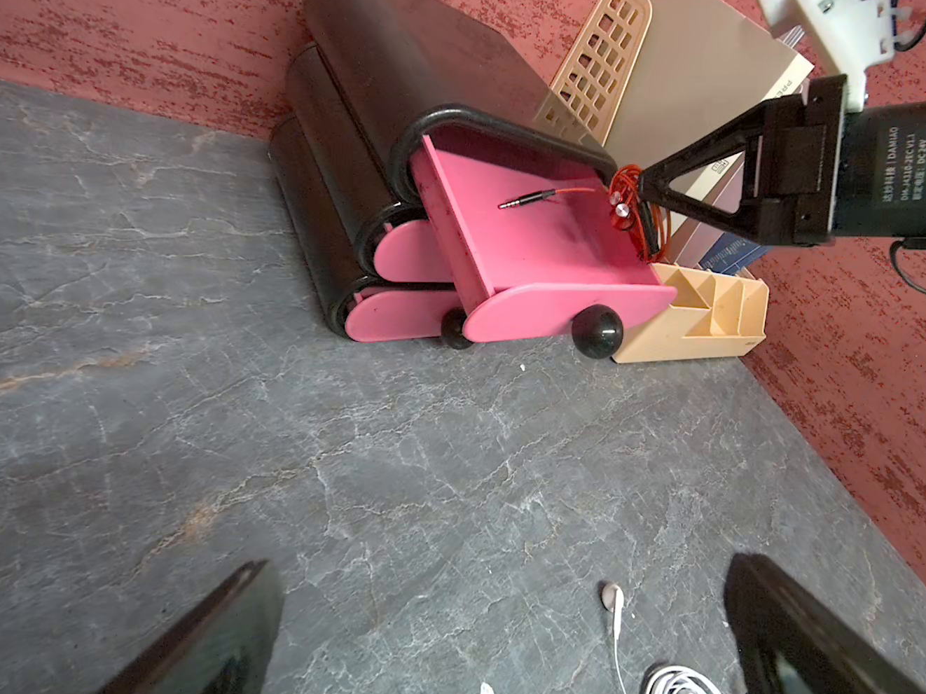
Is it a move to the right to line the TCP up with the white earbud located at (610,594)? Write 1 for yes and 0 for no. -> 1
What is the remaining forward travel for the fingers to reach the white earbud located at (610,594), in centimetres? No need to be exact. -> 14
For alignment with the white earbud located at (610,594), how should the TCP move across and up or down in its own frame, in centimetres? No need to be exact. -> 7 to the right; 22 down
